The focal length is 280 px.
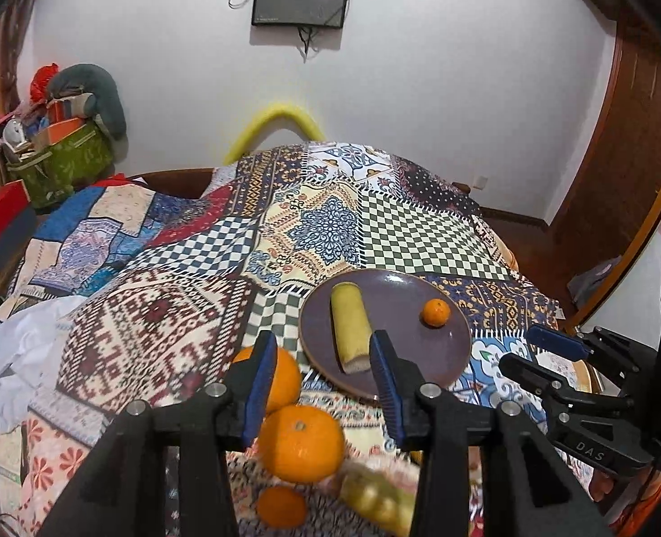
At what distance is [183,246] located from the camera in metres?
0.383

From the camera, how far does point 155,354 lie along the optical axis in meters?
0.226

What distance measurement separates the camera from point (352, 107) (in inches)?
47.05

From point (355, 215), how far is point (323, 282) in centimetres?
16.3

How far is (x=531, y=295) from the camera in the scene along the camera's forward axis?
0.348m

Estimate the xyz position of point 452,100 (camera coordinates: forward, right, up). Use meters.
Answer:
(1.169, 0.653, 0.888)

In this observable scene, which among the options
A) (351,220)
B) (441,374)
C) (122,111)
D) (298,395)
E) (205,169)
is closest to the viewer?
(298,395)

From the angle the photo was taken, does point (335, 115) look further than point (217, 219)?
Yes

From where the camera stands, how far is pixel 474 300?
0.357 meters

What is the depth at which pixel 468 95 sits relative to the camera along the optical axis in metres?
1.141

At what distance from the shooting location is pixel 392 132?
4.278 ft

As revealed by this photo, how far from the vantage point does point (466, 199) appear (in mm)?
605

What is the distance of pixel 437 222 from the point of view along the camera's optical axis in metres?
0.499

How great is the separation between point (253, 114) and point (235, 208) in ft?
3.119

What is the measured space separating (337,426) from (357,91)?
1364 millimetres

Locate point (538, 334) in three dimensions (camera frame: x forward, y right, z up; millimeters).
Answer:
(171, 166, -53)

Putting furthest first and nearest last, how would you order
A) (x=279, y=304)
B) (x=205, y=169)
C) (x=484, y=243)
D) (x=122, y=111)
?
(x=122, y=111), (x=205, y=169), (x=484, y=243), (x=279, y=304)

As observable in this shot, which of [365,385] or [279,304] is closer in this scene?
[365,385]

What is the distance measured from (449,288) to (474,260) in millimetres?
96

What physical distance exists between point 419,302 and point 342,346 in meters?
0.137

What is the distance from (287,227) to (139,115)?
4.292 feet

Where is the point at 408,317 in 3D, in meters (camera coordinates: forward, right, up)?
(0.319, 0.094, -0.058)

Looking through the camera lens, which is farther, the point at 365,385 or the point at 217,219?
the point at 217,219
